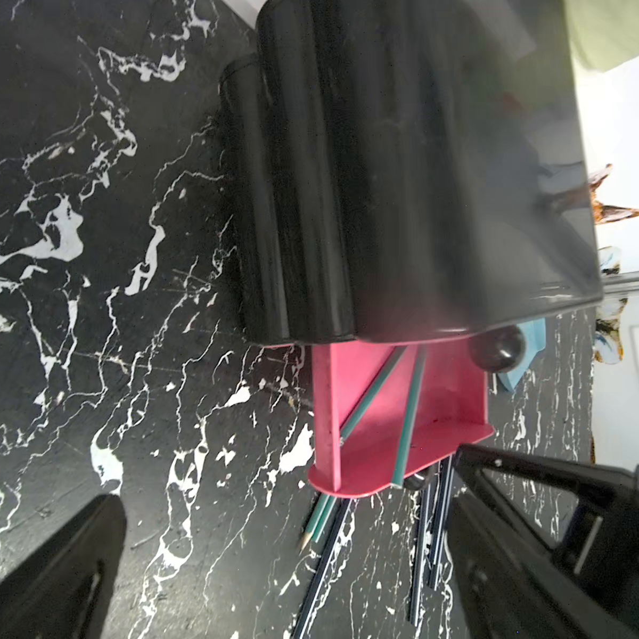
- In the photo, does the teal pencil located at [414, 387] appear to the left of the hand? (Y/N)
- N
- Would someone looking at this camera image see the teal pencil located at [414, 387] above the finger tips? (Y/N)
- Y
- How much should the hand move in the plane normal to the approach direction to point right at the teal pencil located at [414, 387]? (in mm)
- 96 millimetres right; 81 millimetres down
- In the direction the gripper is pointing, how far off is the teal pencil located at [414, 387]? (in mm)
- 155 millimetres
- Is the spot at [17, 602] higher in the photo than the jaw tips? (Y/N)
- N
